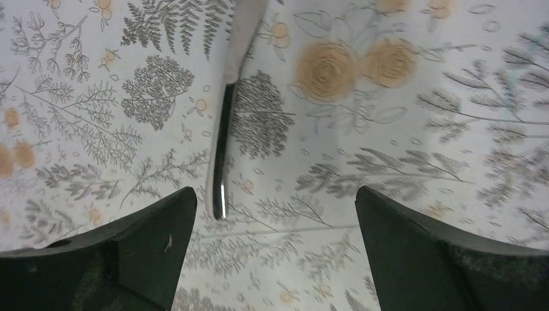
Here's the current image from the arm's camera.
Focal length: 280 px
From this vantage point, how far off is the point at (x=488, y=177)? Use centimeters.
The range from the camera to the point at (x=488, y=177) is 17.0 centimeters.
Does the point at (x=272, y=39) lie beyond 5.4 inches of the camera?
Yes
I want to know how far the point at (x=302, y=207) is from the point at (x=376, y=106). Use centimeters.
The point at (x=302, y=207) and the point at (x=376, y=106) sit about 8.8 centimeters from each other.
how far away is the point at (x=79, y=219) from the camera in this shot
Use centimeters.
The point at (x=79, y=219) sits 28.2 centimeters from the camera.
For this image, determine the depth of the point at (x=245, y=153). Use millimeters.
In camera coordinates, the point at (x=245, y=153) has a depth of 215 millimeters.
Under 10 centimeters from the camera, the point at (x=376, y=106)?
No
